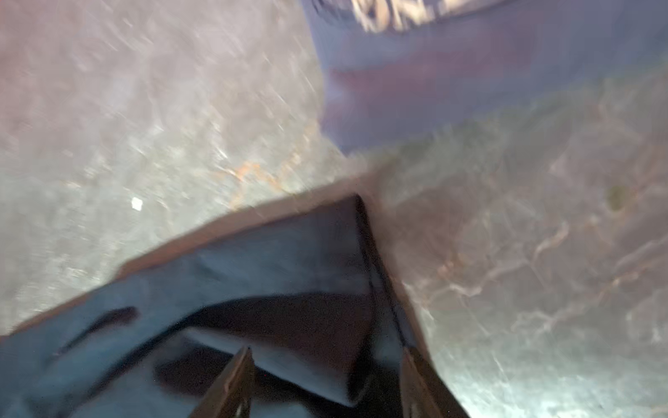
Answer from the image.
> Tell me the distance between the surface at (x=100, y=75) and the surface at (x=433, y=247). I need it in cm. Roughly is fine. Number only.
27
> Using depth, how far is the surface at (x=437, y=411) from the surface at (x=650, y=159) (cm)? Roughly is fine. Number only.
11
> I need the actual distance from the surface at (x=591, y=298) to the surface at (x=342, y=41), not the on-screen one. I need it in cm. Roughly is fine. Number only.
13
